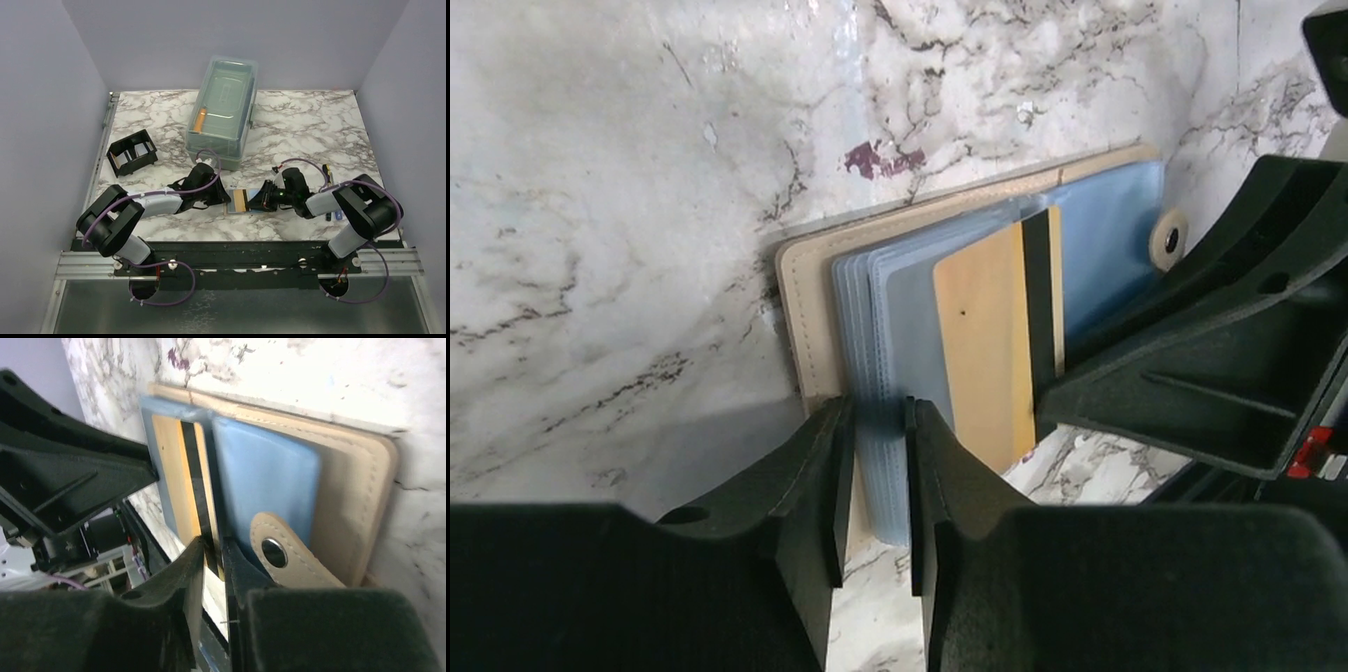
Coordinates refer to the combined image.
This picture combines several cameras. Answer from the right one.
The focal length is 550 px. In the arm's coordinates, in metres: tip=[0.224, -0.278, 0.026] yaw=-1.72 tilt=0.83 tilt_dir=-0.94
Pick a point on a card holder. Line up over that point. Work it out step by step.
Card holder: at (807, 301)
Going straight down, the gripper lands at: (879, 411)
Error right in the image ≈ -0.015 m
Error up in the image ≈ 0.031 m
Image right, in the arm's axes = (cos(yaw), sin(yaw)) = (cos(-1.72), sin(-1.72)) = (-0.149, -0.989)
Image up, in the arm's axes = (-sin(yaw), cos(yaw)) = (0.989, -0.149)
Move = error right × image right + error up × image up = -0.015 × (-0.149, -0.989) + 0.031 × (0.989, -0.149) = (0.033, 0.010) m
Goal = tip + move = (0.224, -0.278) + (0.033, 0.010) = (0.257, -0.268) m
Length of the move = √(0.033² + 0.010²) = 0.034 m
Lined up already (within 0.02 m)? 0.034 ≥ 0.02, so no
